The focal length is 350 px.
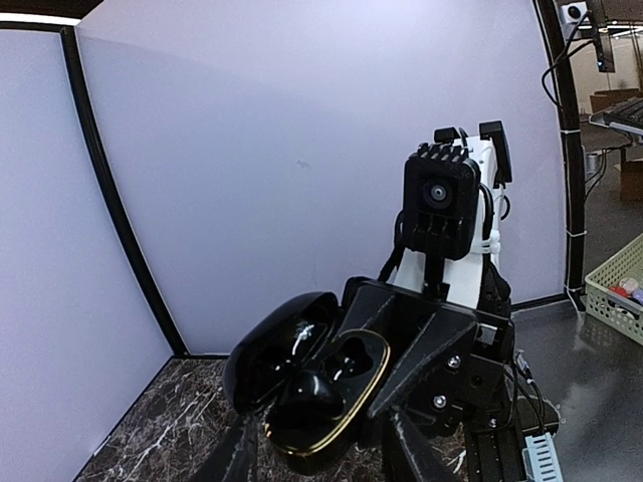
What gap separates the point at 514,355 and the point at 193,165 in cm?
74.5

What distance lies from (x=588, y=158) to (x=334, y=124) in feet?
1.60

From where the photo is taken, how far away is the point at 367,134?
1.966 ft

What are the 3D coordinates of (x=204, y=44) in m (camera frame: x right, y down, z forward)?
(-0.220, -0.399, 0.595)

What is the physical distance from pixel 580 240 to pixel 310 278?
0.58m

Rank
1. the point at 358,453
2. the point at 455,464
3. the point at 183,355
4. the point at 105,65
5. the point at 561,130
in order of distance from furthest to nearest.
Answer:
the point at 183,355 > the point at 105,65 > the point at 561,130 > the point at 358,453 > the point at 455,464

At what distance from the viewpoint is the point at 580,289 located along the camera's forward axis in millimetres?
576

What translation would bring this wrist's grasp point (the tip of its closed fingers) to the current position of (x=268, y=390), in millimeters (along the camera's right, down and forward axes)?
(-16, -8, 7)

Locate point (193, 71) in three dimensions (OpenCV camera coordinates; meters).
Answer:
(-0.247, -0.351, 0.622)

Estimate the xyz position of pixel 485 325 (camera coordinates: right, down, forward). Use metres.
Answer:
(0.089, 0.043, 0.159)

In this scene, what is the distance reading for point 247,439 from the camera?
3.24 inches

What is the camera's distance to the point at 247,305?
32.12 inches

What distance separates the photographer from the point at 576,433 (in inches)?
13.22

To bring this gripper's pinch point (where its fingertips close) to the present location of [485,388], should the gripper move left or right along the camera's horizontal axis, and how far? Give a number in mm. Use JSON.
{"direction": "right", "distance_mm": 85}

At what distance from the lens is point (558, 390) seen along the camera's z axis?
1.375 ft

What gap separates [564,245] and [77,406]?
108.1 centimetres

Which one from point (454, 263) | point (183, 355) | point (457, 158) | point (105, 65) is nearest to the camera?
point (457, 158)

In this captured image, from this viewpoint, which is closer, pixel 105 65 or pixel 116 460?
pixel 116 460

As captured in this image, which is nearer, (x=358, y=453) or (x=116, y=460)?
(x=358, y=453)

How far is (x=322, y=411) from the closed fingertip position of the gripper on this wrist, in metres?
0.008

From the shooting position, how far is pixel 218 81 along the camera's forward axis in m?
0.62

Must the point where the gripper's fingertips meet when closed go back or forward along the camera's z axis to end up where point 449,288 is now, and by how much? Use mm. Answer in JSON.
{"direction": "forward", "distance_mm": 87}

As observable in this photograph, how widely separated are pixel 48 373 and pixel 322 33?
2.780ft

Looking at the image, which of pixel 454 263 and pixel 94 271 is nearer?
pixel 454 263

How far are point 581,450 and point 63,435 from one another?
2.985ft

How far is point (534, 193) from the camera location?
56.1 centimetres

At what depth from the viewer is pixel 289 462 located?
8.7 centimetres
